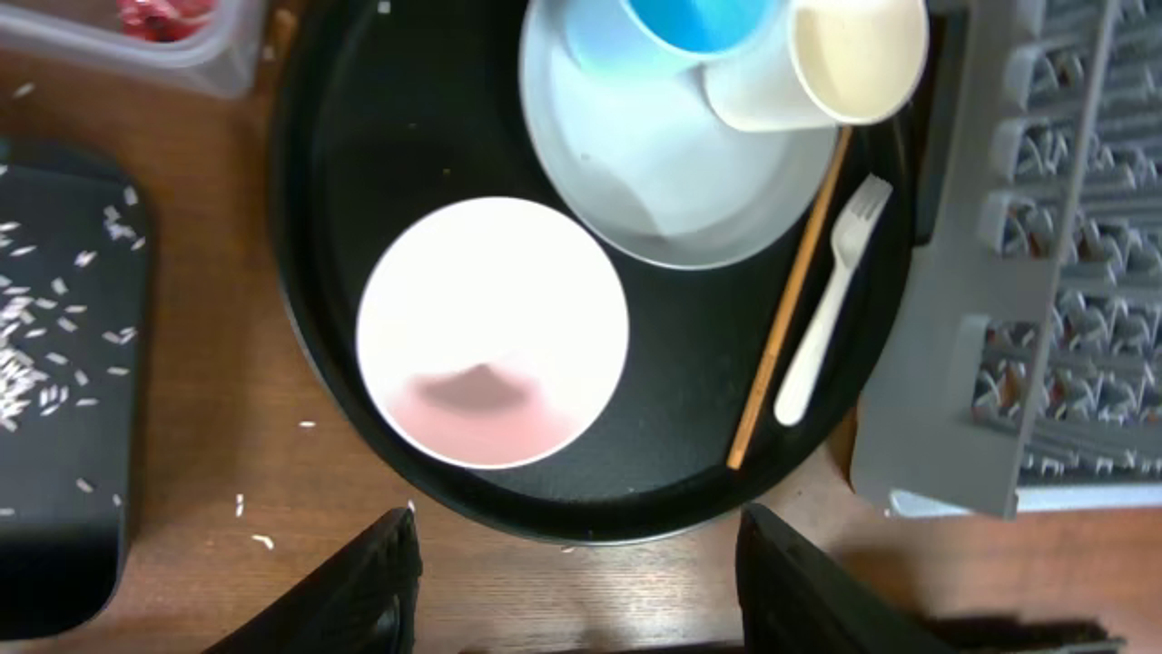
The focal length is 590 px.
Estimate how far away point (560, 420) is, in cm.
28.6
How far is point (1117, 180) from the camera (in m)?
0.431
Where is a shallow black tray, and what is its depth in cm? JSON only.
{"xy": [402, 137], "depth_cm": 27.8}
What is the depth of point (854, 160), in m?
0.367
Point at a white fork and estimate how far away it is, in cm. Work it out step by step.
Position in the image: (857, 220)
Endpoints: (779, 422), (875, 177)
Size in the image = √((875 − 779)² + (422 − 177)²) = 263 px
Actual size ≈ 16.5 cm
Depth = focal length × actual size ÷ size in the image = 590 × 16.5 ÷ 263 = 37.0 cm
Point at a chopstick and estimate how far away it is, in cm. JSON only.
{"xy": [817, 218], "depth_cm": 35.8}
